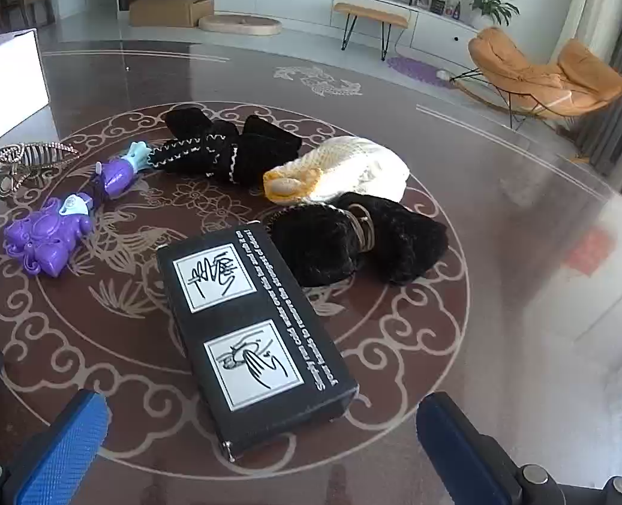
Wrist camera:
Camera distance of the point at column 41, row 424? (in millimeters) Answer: Roughly 128 mm
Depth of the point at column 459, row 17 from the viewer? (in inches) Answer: Roughly 83.9 in
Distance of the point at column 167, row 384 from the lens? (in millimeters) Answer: Roughly 159 mm
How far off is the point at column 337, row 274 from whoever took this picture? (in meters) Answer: Roughly 0.198 m
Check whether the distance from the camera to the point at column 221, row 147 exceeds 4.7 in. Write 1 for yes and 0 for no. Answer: 1
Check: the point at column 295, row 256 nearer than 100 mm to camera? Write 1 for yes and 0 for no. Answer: 0
